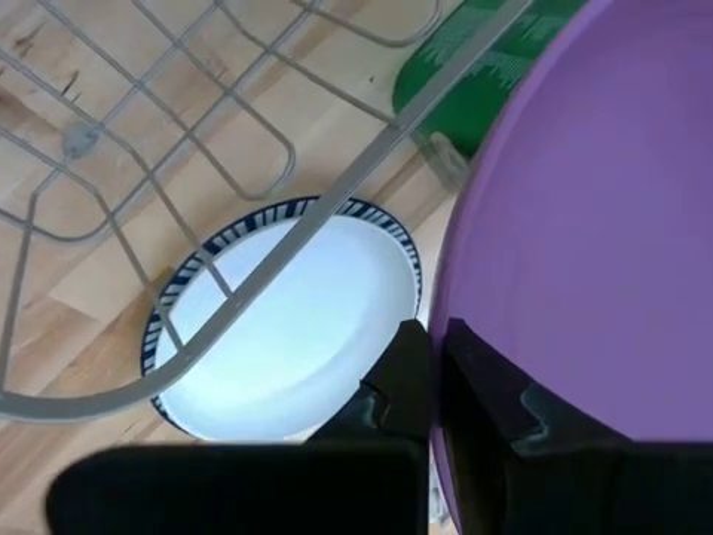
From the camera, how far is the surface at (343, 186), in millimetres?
About 171mm.

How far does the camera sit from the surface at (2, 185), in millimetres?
About 239mm.

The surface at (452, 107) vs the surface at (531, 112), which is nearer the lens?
The surface at (531, 112).

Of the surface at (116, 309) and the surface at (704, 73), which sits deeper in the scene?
The surface at (116, 309).

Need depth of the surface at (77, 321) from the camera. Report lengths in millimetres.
About 294mm.

